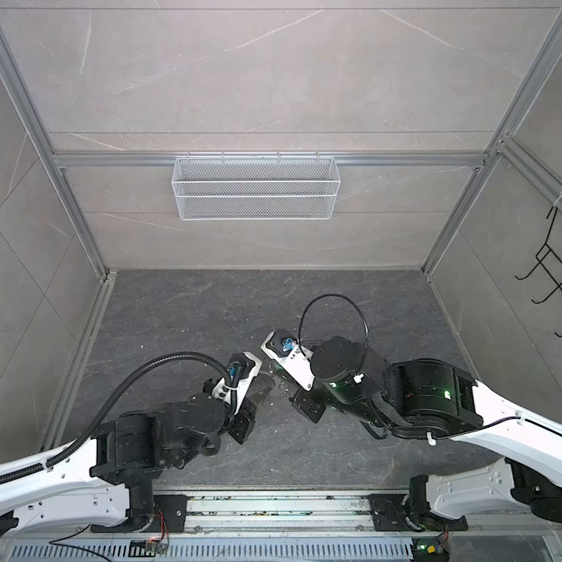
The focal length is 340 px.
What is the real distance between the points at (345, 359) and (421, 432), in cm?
11.3
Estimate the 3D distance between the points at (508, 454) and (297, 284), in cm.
82.2
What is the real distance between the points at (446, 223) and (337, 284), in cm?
39.3
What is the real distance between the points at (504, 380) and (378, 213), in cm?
58.5
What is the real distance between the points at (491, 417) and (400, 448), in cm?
54.1
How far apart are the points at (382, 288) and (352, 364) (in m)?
0.886
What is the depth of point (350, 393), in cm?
39.2
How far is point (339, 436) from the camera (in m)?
0.861
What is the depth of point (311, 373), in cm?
40.3
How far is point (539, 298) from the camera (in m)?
0.779
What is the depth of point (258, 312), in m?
1.115
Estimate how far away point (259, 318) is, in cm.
110.3
